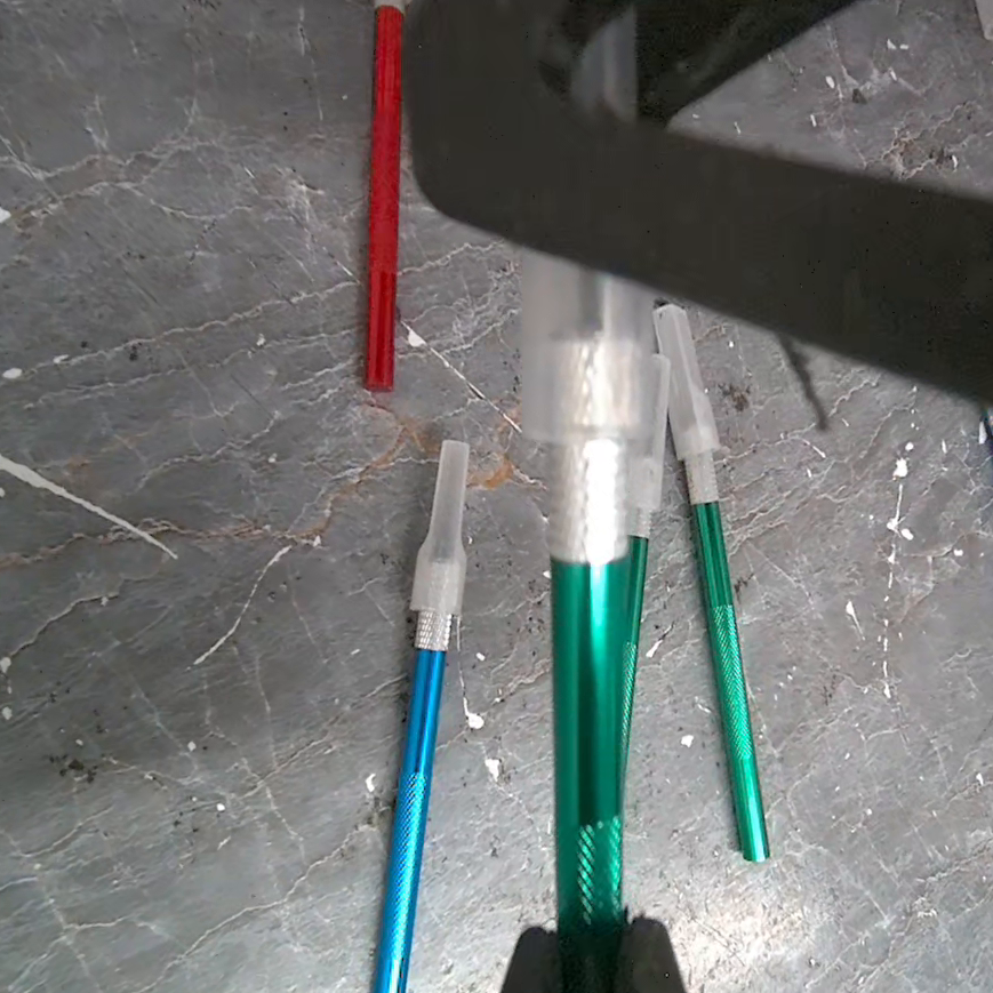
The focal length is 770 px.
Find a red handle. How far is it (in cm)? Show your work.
Pixel: (378, 263)
Opposite edges: (379, 390), (388, 6)
Size in the image = √((388 - 379)² + (390 - 6)²) = 384 px
Actual size ≈ 9.5 cm
Depth = focal length × actual size / size in the image = 770 × 9.5 / 384 = 19.0 cm
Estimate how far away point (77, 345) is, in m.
0.176
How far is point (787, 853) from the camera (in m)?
0.223
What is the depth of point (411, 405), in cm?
19.9
